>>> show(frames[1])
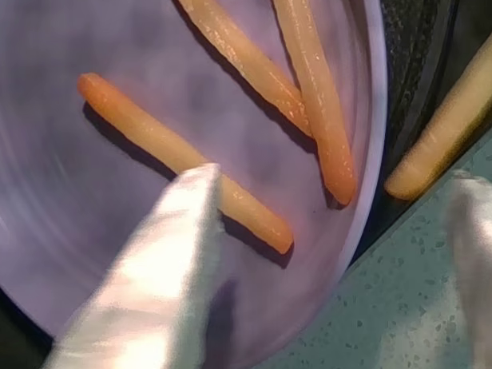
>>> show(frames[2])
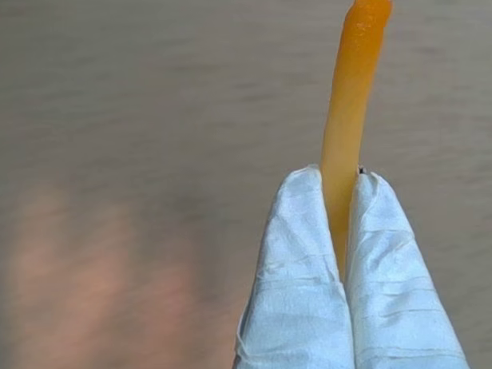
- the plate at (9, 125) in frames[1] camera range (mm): 227
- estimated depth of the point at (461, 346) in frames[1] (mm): 209
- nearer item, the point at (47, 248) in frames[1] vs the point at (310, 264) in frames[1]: point at (310, 264) in frames[1]
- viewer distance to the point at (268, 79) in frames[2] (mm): 157
